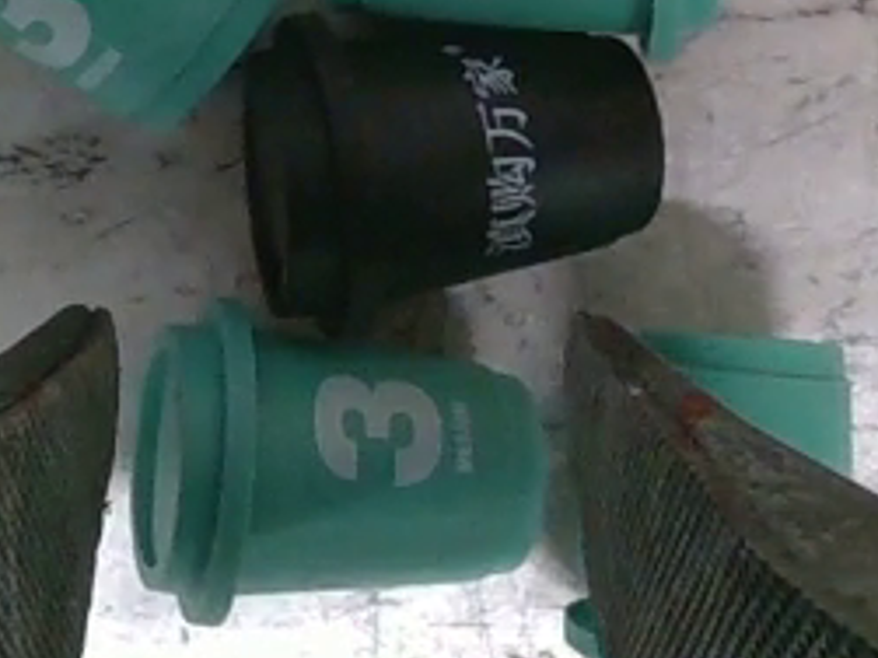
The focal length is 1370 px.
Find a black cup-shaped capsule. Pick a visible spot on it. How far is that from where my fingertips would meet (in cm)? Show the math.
Where the fingertips would meet: at (294, 342), depth ~ 15.0 cm
Black cup-shaped capsule: at (418, 155), depth ~ 14.2 cm
Forward = object depth - fingertip depth = 14.2 - 15.0 = -0.8 cm
Right of the fingertips ~ 1.3 cm
Down from the fingertips ~ -2.0 cm
Straight-line distance = sqrt(forward**2 + right**2 + down**2) = sqrt((-0.8)**2 + 1.3**2 + (-2.0)**2) = 2.5 cm
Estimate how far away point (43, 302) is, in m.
0.172
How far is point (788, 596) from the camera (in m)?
0.076
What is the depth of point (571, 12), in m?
0.146
